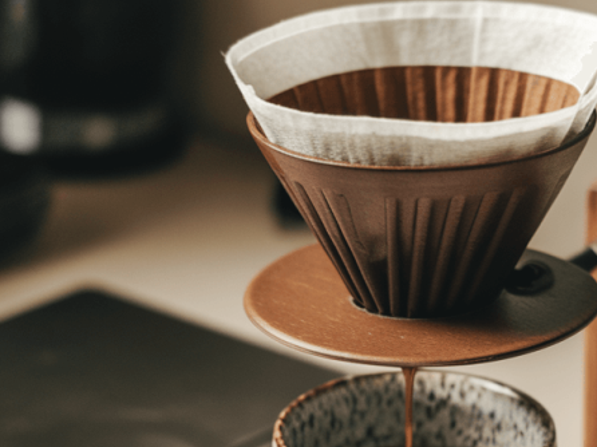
### Depth of the dripper flat base plate from the viewer?
[1] 28.3 inches
[2] 3.7 inches
[3] 7.3 inches
[4] 14.4 inches
[1]

### How far off is the brown ceramic dripper seen at (426, 217) from whoever took this picture?
[1] 14.7 inches
[2] 27.7 inches
[2]

### how long the dripper flat base plate is?
[1] 4.2 inches
[2] 9.0 inches
[1]

### i need the depth for the white cloth coffee filter
[1] 83.8 inches
[2] 50.8 inches
[3] 30.8 inches
[4] 18.7 inches
[3]

